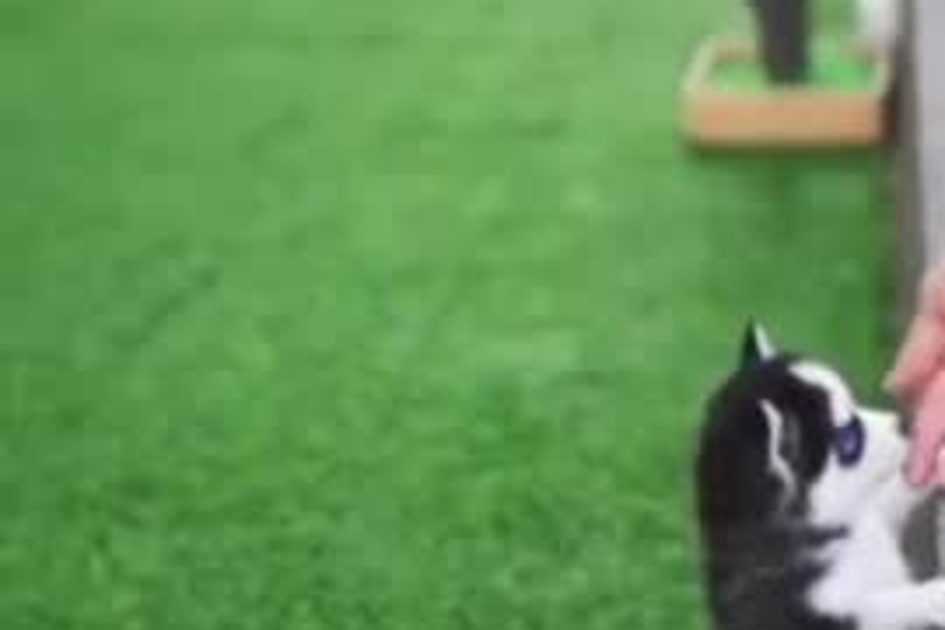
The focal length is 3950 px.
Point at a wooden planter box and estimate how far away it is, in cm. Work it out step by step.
Pixel: (782, 106)
Edge pixels: (684, 99), (883, 113)
Size in the image = √((883 − 684)² + (113 − 99)²) = 199 px
Physical size ≈ 17.5 cm
Depth = focal length × physical size / size in the image = 3950 × 17.5 / 199 = 347.4 cm
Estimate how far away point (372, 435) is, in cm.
270.8
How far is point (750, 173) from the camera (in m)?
3.38
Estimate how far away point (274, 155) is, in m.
3.39
